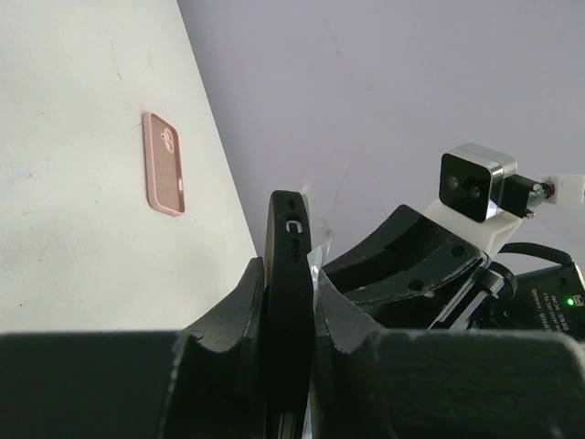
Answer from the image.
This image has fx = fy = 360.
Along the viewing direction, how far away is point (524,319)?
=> Approx. 24.1 centimeters
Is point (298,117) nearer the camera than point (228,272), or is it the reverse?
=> Point (228,272)
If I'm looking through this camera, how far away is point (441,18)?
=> Approx. 69.0 centimeters
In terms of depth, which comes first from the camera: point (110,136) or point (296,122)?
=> Point (110,136)
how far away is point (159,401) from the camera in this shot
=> Approx. 3.2 centimeters
